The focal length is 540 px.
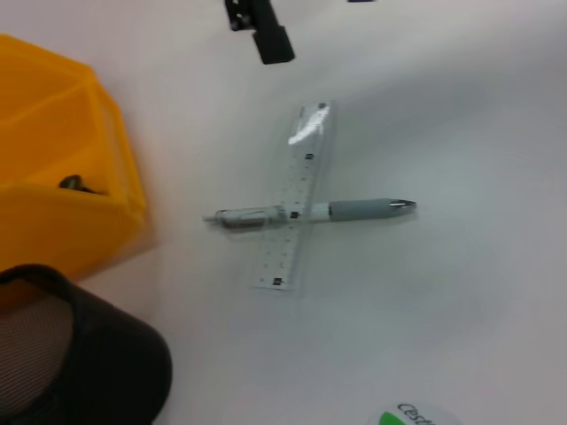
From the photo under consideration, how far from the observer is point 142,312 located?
0.38m

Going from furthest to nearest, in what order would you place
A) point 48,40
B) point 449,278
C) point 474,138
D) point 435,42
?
point 48,40 → point 435,42 → point 474,138 → point 449,278

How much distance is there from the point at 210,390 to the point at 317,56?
0.884 ft

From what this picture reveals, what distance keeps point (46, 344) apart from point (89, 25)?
34.5cm

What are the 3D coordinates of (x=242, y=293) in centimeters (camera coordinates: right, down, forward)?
(-2.4, 5.3, 36.3)

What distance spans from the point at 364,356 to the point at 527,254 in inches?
4.43

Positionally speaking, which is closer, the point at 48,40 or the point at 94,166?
the point at 94,166

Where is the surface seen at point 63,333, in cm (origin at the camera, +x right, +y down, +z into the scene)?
(-14.0, 7.8, 35.5)

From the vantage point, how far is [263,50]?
0.925ft

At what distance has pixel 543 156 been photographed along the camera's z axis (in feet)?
1.13

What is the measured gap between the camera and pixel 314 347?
13.06 inches

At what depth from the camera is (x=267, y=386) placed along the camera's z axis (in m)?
0.33

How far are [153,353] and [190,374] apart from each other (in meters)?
0.03

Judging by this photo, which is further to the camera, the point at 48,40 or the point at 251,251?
the point at 48,40

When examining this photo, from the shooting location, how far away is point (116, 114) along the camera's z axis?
431mm

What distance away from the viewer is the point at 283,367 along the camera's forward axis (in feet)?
1.09

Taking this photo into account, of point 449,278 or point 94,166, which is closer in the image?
point 449,278

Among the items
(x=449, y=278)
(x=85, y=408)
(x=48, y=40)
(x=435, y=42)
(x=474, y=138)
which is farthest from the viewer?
(x=48, y=40)

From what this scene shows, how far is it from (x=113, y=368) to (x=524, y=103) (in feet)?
1.01

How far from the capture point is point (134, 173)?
0.40 meters

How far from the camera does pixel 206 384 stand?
13.47 inches

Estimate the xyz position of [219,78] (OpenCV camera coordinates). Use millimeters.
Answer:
(-50, -117, 463)

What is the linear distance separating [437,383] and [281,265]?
0.376ft
